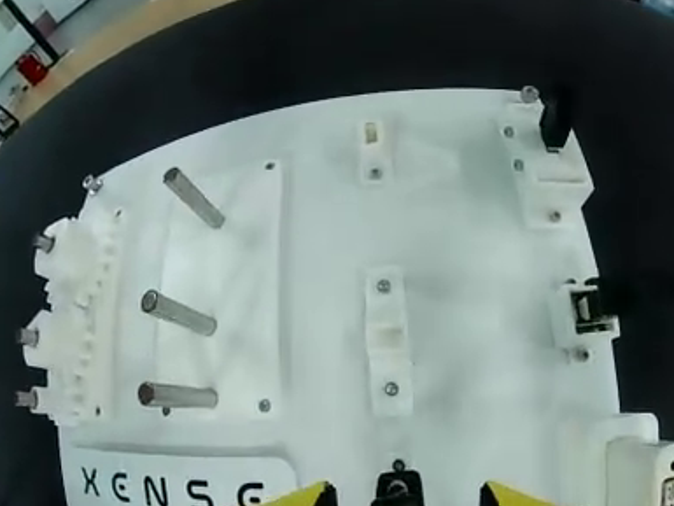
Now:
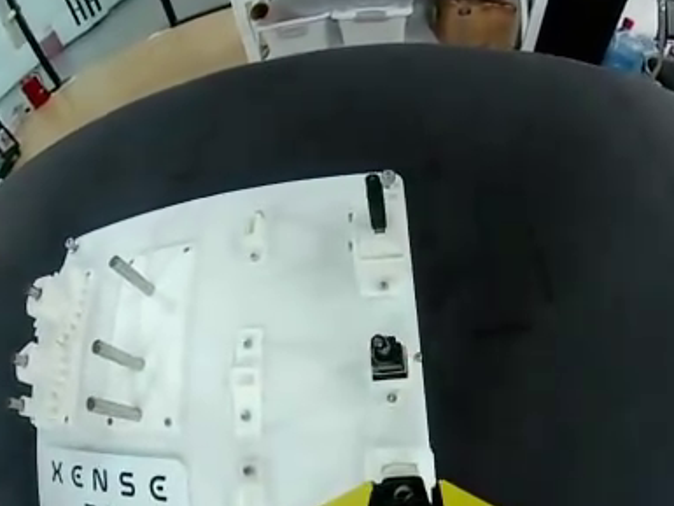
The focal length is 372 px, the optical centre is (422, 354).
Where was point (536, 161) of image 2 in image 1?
[663, 103]
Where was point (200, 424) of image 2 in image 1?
[314, 405]
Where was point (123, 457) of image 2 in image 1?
[191, 459]
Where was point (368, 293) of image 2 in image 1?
[537, 224]
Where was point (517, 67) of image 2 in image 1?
[611, 6]
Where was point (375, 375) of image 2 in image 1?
[578, 326]
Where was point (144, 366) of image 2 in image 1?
[216, 329]
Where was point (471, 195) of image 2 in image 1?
[616, 128]
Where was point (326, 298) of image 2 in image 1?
[486, 230]
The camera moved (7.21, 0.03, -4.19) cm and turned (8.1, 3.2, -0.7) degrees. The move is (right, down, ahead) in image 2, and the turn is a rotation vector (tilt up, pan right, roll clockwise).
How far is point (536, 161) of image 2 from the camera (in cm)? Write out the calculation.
Match in image 1: (663, 103)
Lens distortion: too large to triangulate
Estimated depth ≈ 24.5 cm
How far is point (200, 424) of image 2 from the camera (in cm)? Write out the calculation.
Match in image 1: (314, 405)
Lens distortion: too large to triangulate
Estimated depth ≈ 17.6 cm
